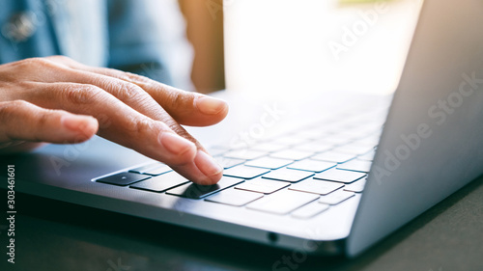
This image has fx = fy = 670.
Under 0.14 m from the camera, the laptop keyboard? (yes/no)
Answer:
no
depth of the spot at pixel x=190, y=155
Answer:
0.285 m
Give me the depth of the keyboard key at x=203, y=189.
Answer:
0.283 m
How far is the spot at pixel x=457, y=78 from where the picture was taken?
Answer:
0.256 m
